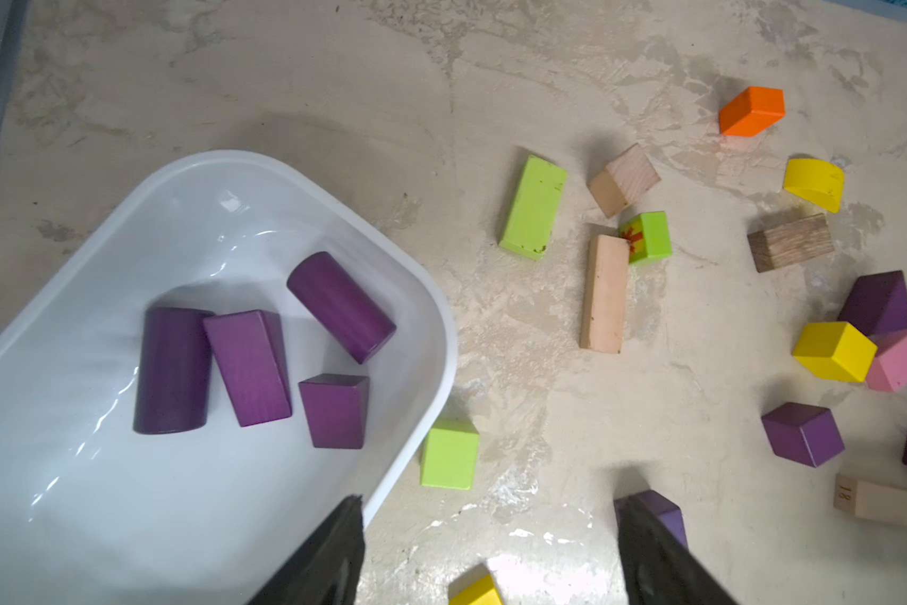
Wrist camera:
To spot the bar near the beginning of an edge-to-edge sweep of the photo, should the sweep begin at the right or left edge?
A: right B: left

B

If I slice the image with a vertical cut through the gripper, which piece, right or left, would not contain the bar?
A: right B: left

A

